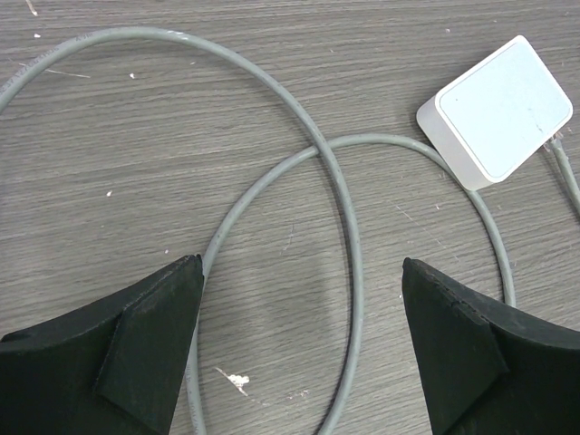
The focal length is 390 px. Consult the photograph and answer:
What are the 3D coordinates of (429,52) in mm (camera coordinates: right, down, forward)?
(101, -120, 279)

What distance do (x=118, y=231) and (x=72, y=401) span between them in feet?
0.537

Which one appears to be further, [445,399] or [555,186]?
[555,186]

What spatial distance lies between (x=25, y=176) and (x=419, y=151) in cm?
23.6

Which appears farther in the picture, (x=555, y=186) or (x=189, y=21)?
(x=555, y=186)

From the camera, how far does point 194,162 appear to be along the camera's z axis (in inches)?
9.24

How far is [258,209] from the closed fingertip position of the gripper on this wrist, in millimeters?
94

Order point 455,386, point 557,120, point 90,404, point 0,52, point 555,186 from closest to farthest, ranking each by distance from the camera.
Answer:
point 90,404 → point 455,386 → point 0,52 → point 557,120 → point 555,186

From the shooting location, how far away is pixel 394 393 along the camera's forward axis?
0.233 metres

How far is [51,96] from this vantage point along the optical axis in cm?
22.6

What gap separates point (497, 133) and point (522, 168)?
2.16 inches

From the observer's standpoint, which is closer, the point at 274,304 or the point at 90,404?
the point at 90,404

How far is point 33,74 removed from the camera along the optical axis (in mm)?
197

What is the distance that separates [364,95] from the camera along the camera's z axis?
0.863 feet

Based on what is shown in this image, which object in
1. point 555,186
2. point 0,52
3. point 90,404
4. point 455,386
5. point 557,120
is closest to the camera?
point 90,404

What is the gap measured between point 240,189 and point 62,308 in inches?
4.49

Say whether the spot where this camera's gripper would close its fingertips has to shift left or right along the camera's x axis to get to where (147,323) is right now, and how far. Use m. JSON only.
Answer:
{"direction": "left", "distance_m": 0.040}

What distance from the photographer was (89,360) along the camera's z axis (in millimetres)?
74

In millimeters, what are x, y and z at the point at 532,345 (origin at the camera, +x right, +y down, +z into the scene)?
(41, 22, 64)

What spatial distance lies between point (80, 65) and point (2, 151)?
0.211 feet

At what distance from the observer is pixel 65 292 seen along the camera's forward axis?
0.211m

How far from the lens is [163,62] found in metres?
0.241

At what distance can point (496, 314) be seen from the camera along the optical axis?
0.087 metres

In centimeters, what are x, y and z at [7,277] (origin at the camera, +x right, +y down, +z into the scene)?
(-14.6, 3.1, 20.7)

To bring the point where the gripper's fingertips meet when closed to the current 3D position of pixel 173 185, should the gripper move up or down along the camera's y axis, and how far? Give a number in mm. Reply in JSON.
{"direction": "up", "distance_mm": 37}

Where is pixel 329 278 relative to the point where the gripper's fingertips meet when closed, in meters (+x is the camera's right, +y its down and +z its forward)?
(0.020, 0.018, 0.088)

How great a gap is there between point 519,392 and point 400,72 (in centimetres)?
24.7
